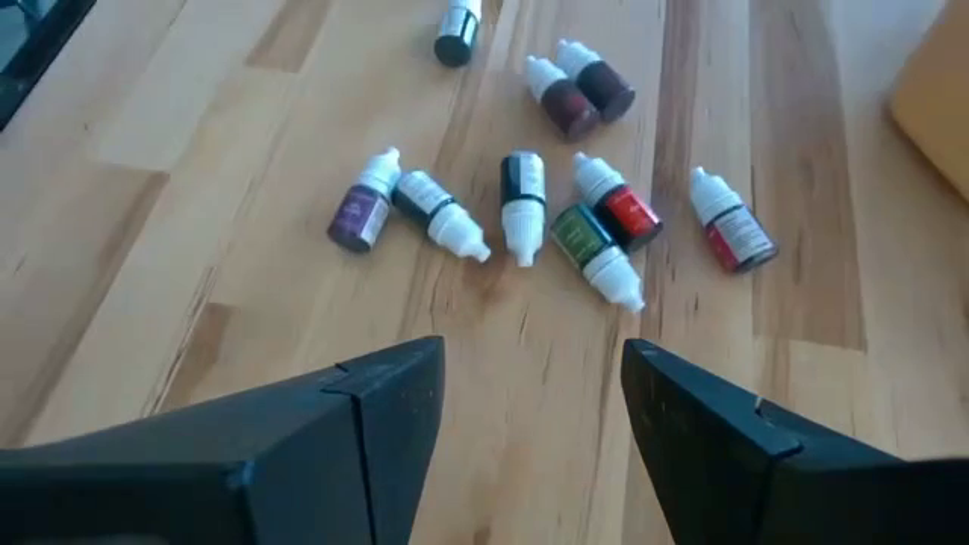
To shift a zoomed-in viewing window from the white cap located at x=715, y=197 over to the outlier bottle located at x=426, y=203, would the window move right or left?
Left
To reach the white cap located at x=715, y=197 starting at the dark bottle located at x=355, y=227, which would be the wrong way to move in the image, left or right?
Left
